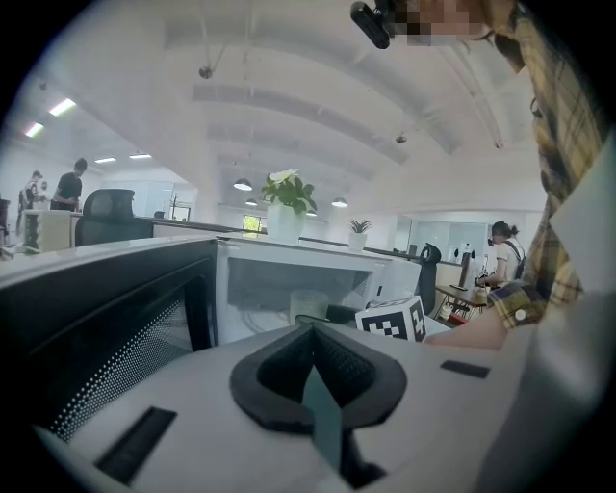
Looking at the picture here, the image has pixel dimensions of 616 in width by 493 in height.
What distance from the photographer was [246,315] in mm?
333

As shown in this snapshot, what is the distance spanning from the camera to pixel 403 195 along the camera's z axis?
3739 millimetres

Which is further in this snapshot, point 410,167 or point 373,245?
point 373,245

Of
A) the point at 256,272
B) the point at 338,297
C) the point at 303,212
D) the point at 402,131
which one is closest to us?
the point at 303,212

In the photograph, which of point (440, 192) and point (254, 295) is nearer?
point (254, 295)

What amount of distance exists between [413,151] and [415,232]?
2.82 m

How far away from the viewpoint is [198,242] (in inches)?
5.21

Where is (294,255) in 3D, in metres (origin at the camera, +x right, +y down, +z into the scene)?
(-0.025, 0.012, 0.234)

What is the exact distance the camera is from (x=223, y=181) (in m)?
4.57

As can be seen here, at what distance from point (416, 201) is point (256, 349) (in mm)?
4777

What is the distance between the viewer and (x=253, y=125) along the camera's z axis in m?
2.70

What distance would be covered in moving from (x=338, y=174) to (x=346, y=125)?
172.9cm

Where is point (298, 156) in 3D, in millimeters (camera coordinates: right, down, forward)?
(-308, -2607, 3707)

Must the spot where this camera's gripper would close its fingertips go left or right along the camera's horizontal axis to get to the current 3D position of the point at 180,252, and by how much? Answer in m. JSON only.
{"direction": "left", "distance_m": 0.119}

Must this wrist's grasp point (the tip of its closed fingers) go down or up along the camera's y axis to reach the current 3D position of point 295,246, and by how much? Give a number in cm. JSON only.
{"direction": "up", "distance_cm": 5.7}

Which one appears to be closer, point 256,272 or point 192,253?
point 192,253

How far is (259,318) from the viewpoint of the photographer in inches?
13.30

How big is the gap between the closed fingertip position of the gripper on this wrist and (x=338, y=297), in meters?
0.31

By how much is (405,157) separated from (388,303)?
4.23m

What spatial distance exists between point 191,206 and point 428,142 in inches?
258.69

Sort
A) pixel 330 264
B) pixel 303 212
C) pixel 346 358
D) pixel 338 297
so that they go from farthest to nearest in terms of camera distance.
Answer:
1. pixel 338 297
2. pixel 303 212
3. pixel 330 264
4. pixel 346 358

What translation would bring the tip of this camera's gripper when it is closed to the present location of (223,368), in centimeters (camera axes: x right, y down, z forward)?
(-4.3, -0.4, -6.5)

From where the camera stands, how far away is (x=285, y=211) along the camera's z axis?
0.875ft

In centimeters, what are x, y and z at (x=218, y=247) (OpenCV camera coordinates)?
(-13.0, -0.1, 18.7)

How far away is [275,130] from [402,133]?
9.256 feet

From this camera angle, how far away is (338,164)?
3.79 m

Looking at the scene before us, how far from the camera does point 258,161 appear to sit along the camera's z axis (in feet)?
12.89
